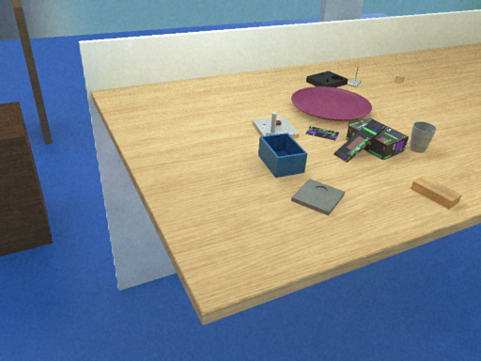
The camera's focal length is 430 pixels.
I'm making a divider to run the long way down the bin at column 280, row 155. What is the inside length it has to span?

around 10 centimeters

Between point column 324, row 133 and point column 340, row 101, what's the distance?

around 24 centimeters

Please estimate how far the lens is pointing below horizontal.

around 34 deg

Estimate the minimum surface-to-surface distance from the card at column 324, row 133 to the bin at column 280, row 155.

around 12 centimeters

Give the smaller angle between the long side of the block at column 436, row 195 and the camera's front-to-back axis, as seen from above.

around 41 deg

